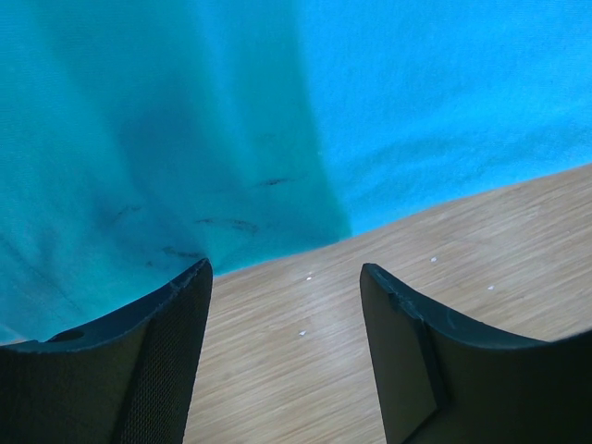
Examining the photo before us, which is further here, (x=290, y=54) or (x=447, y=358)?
(x=290, y=54)

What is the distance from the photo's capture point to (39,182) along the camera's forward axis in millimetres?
114

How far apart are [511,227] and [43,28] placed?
22.4 centimetres

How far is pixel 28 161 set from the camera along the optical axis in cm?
11.2

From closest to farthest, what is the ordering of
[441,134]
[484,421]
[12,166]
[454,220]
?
[484,421]
[12,166]
[441,134]
[454,220]

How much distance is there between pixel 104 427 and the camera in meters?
0.067

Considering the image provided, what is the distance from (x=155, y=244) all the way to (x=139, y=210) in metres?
0.016

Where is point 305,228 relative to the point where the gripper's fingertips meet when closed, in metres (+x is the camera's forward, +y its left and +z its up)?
(0.004, -0.007, 0.016)

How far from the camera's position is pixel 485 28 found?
0.131m

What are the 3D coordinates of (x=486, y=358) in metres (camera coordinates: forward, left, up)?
(0.056, -0.029, -0.021)

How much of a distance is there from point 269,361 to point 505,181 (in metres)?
0.149

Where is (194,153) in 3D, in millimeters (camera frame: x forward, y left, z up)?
(126, 35, 25)

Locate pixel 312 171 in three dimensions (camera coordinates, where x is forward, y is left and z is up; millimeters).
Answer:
(142, -6, 20)

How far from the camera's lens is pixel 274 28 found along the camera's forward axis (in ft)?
0.368

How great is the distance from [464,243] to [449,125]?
3.11 inches

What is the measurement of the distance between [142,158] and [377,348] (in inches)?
4.00

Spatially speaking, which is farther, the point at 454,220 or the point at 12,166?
the point at 454,220

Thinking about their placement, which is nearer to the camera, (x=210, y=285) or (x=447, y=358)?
(x=447, y=358)

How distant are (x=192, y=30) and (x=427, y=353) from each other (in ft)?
0.354

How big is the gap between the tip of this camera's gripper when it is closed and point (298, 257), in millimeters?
20

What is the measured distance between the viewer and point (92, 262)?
13.4 centimetres

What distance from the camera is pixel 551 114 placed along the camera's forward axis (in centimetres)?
15.6

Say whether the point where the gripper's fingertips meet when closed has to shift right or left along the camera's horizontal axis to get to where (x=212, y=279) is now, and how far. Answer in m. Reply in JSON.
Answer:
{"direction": "left", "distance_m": 0.033}

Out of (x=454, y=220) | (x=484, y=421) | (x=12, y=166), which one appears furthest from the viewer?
(x=454, y=220)

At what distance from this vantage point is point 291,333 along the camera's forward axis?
0.194 meters

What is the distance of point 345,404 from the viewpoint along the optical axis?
246 mm

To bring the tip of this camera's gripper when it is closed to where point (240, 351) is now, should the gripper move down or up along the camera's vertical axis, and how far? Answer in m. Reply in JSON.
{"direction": "down", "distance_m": 0.048}
